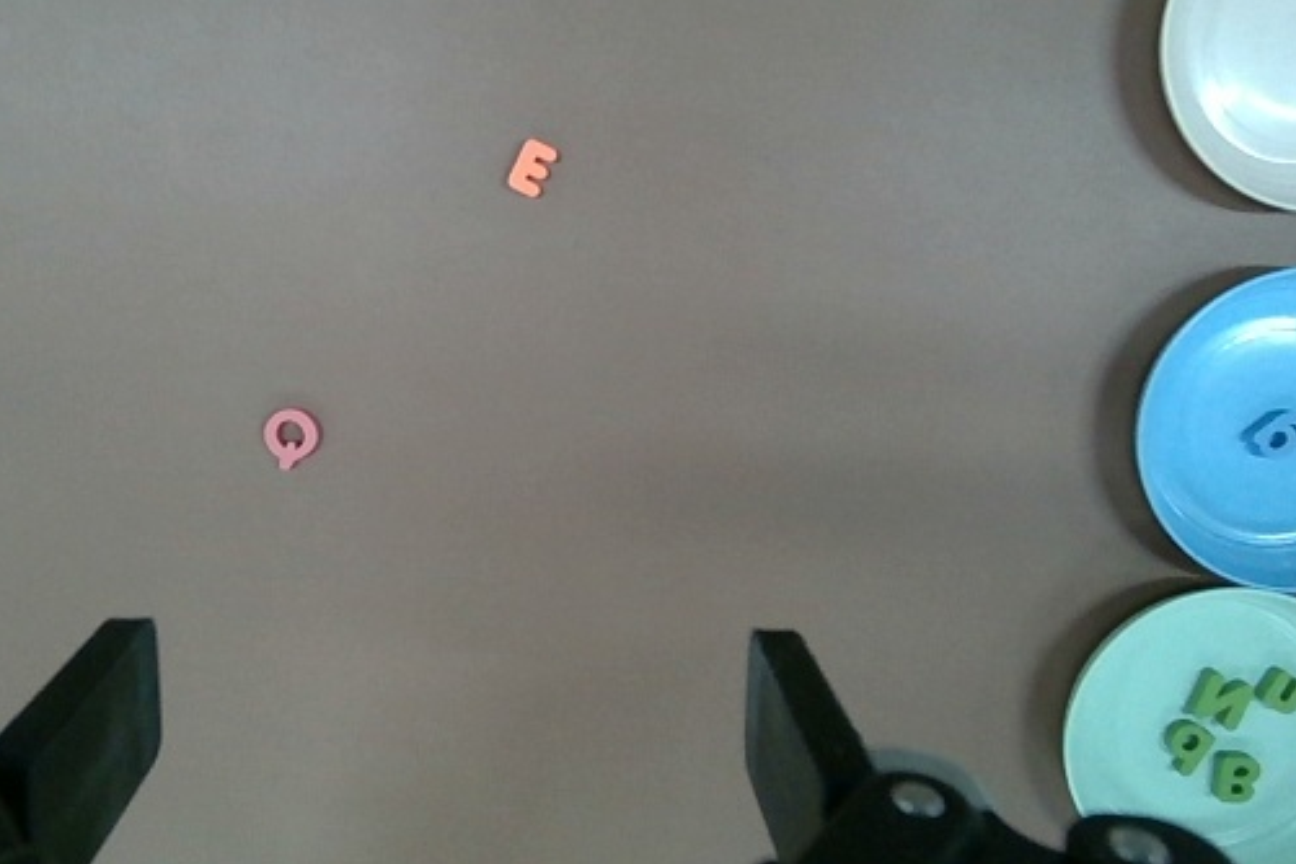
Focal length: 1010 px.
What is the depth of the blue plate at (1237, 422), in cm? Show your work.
Real size ≈ 17.9 cm
Edges: (1236, 288), (1236, 580)
Apparent size = 580 − 288 = 292 px
Depth = focal length × real size ÷ apparent size = 1010 × 17.9 ÷ 292 = 61.9 cm
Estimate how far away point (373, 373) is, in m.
0.626
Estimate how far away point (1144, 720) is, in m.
0.631
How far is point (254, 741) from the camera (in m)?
0.652
